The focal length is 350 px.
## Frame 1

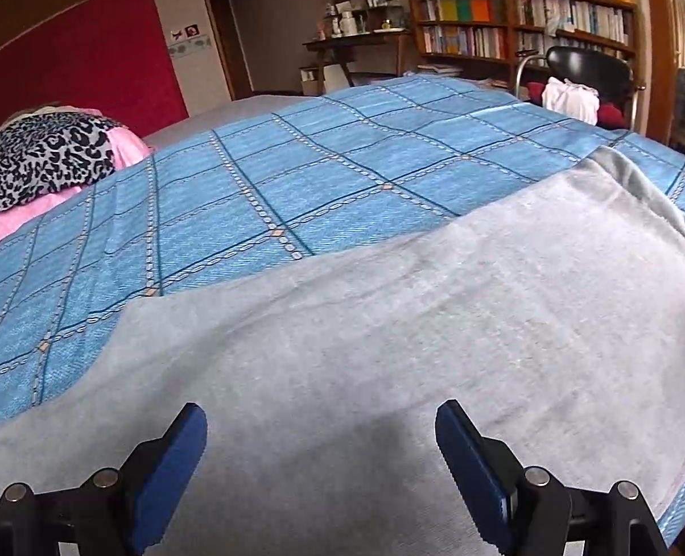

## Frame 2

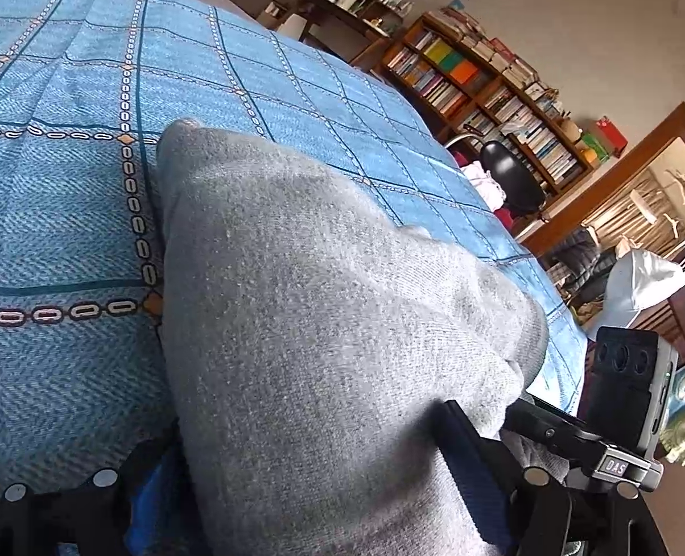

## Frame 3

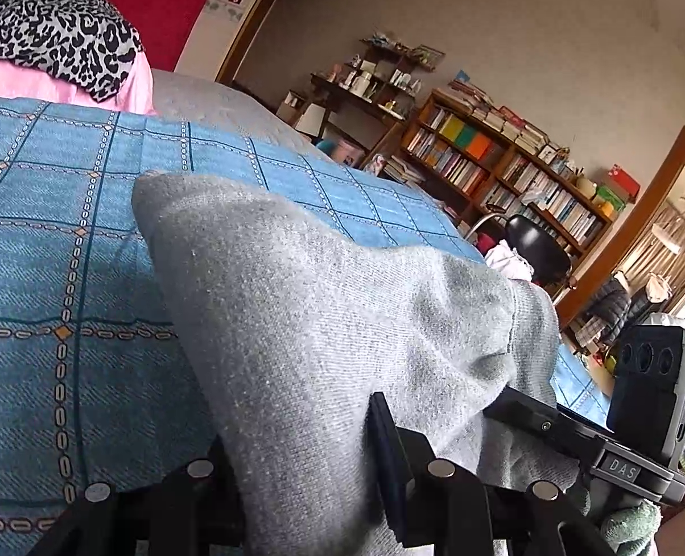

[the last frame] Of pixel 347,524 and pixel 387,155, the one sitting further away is pixel 387,155.
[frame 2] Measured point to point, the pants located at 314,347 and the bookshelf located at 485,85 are two hundred forty-nine centimetres apart.
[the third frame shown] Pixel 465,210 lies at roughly two hundred thirty-three centimetres from the camera.
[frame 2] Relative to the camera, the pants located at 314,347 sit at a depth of nine centimetres.
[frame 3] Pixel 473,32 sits two hundred thirty-six centimetres from the camera.
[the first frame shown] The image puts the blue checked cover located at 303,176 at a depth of forty-two centimetres.
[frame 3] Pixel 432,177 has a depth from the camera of two hundred sixty-two centimetres.
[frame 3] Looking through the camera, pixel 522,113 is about two hundred ten centimetres away.
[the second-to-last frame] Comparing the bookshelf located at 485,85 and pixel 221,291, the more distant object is the bookshelf located at 485,85.
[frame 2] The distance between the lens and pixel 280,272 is ten centimetres.
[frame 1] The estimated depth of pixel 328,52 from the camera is three hundred eight centimetres.
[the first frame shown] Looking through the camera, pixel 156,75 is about two hundred fifty-nine centimetres away.
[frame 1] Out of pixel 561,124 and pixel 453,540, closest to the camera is pixel 453,540.
